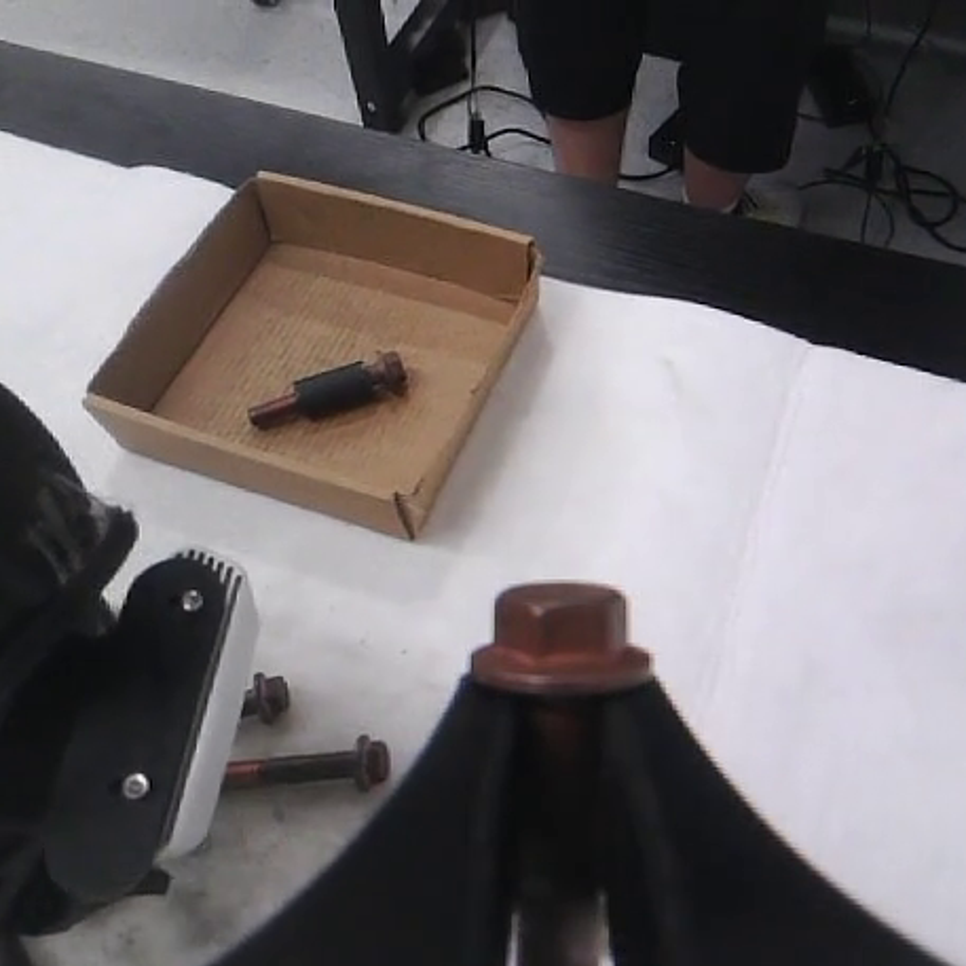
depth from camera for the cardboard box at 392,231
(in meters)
It's about 0.521 meters away.
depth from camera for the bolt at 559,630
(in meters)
It's about 0.110 meters away.
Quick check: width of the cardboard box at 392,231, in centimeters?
About 16.5 centimeters across.
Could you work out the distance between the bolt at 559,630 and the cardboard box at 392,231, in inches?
It's about 17.3 inches.
